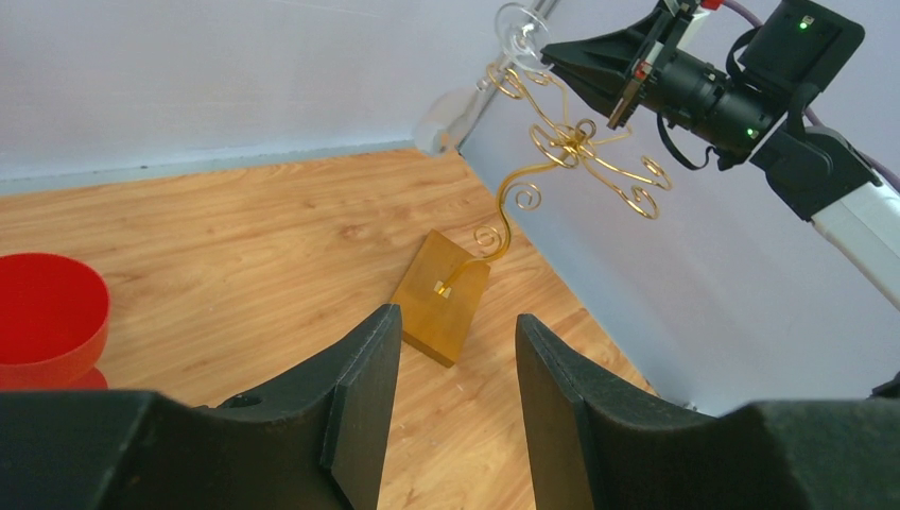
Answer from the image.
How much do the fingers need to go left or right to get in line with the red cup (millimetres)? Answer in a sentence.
In the left-right direction, the red cup is displaced from the claw by 289mm left.
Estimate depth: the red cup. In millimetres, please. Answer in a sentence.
The distance between the camera and the red cup comes out to 322mm.
